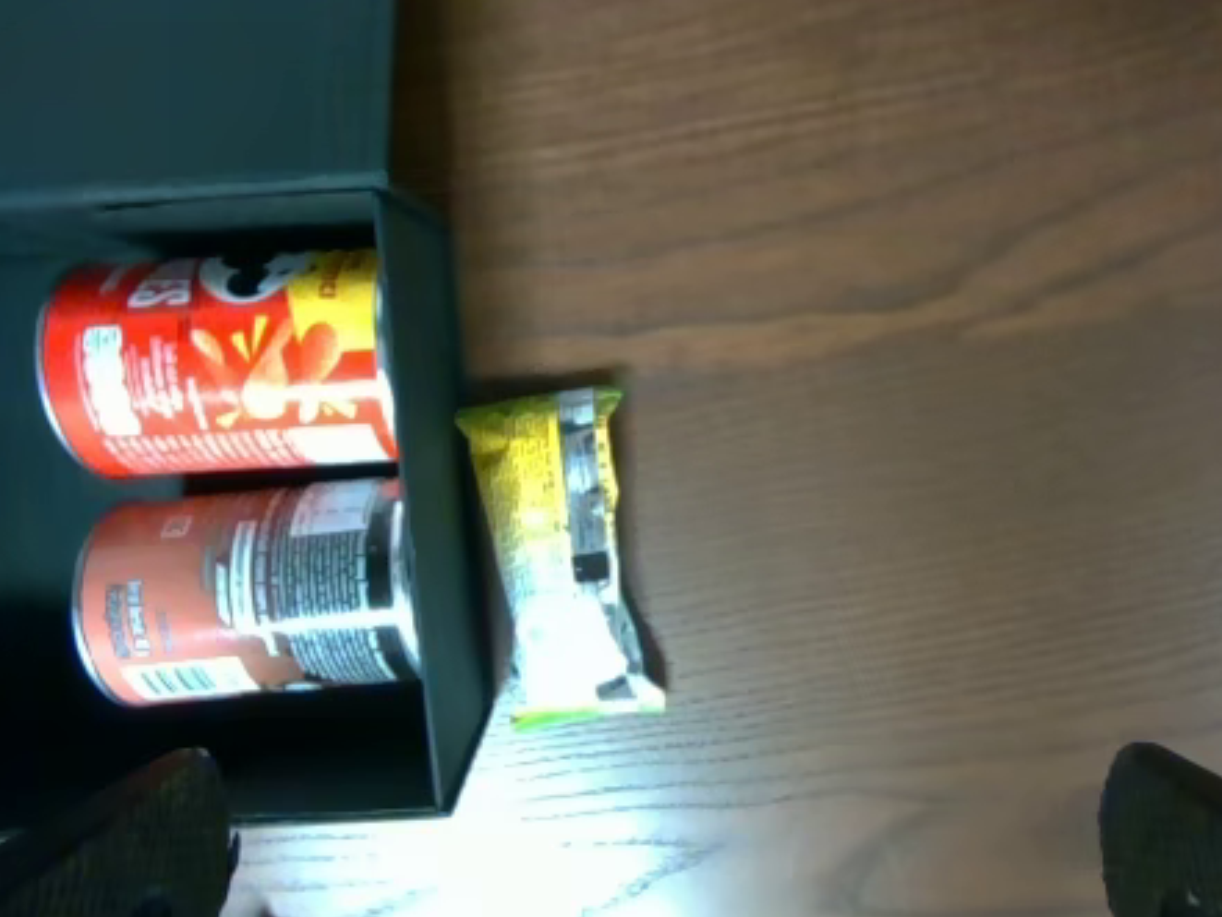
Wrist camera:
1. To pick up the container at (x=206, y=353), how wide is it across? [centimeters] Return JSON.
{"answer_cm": 6.2}
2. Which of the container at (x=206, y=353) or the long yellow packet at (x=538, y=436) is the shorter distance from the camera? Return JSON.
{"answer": "container"}
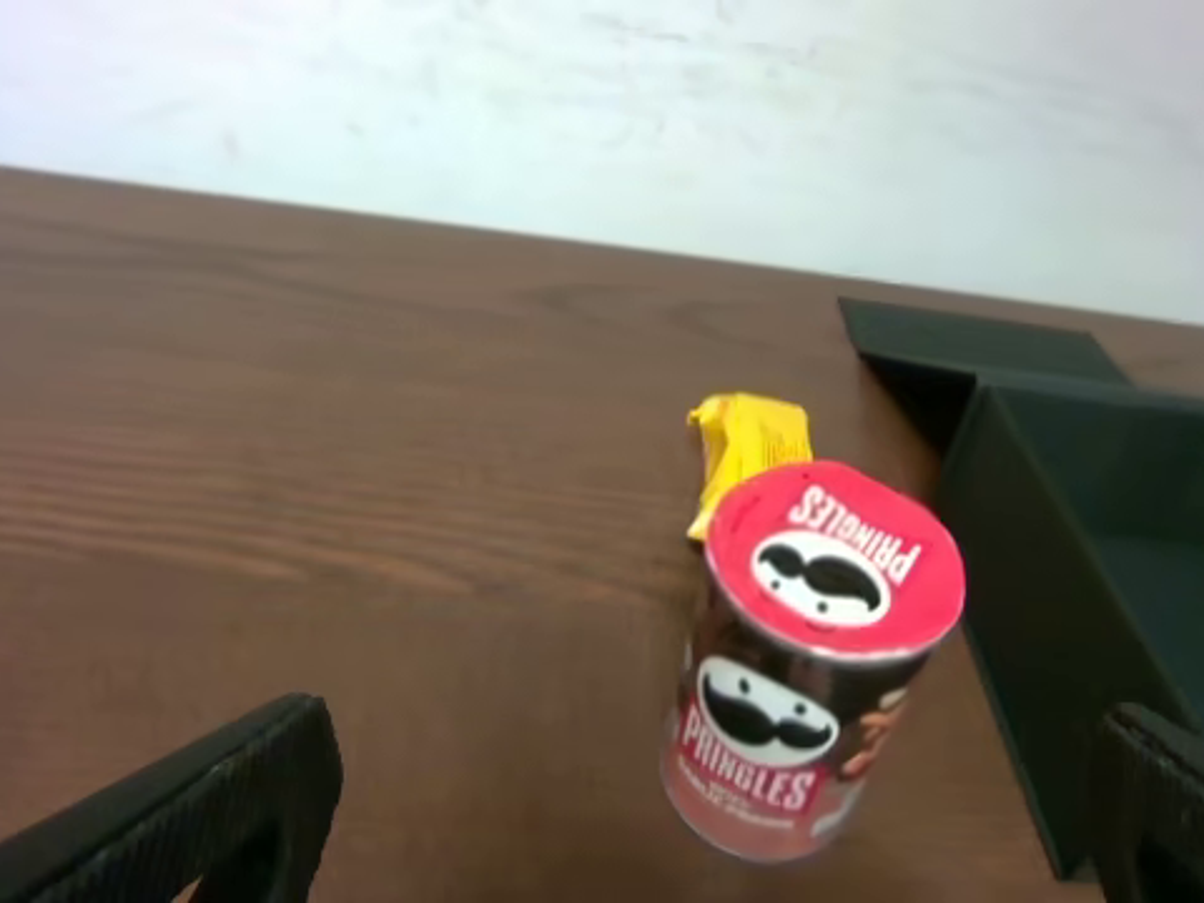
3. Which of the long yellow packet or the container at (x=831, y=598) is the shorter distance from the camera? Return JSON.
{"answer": "container"}
